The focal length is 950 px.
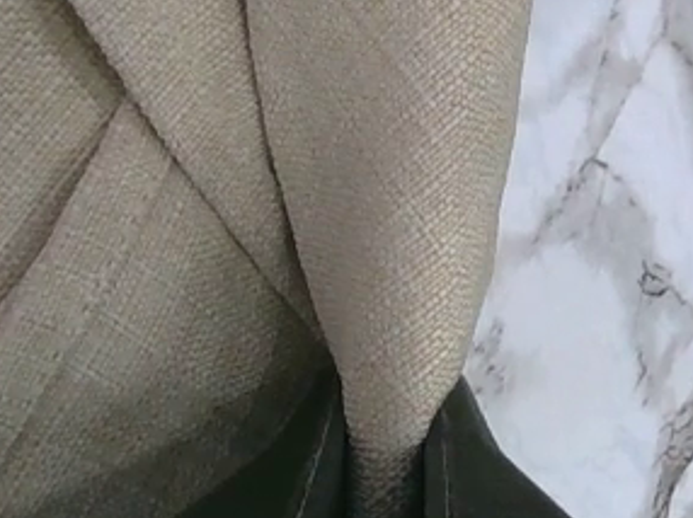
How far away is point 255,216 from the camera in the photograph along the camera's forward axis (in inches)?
5.68

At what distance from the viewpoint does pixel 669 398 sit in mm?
228

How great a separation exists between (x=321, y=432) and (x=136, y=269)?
0.120ft

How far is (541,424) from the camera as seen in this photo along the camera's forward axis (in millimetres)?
194

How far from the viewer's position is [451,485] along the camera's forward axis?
96 millimetres

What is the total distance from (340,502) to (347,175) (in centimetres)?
4.0

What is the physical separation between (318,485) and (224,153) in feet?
0.193

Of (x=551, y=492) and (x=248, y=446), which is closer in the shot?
(x=248, y=446)

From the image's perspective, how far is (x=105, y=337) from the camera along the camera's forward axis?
130 millimetres

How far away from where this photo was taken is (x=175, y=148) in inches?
5.30

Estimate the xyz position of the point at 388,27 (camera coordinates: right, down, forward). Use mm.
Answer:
(5, -28, 116)

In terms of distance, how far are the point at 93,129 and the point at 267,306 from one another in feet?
0.123

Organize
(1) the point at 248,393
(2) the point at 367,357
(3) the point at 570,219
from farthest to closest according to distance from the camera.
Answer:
(3) the point at 570,219, (1) the point at 248,393, (2) the point at 367,357

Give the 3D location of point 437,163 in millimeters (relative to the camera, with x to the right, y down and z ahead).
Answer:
(11, -12, 116)

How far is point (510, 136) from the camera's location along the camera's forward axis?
0.124 m

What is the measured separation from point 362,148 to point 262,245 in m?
0.032

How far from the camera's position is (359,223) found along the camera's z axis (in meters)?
0.120

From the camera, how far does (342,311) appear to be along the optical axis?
122mm

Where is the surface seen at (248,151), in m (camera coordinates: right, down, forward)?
(-0.014, -0.016, 0.143)

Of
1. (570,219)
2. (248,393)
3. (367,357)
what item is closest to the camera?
(367,357)

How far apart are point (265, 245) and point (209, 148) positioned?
17mm

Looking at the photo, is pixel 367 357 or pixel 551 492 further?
pixel 551 492
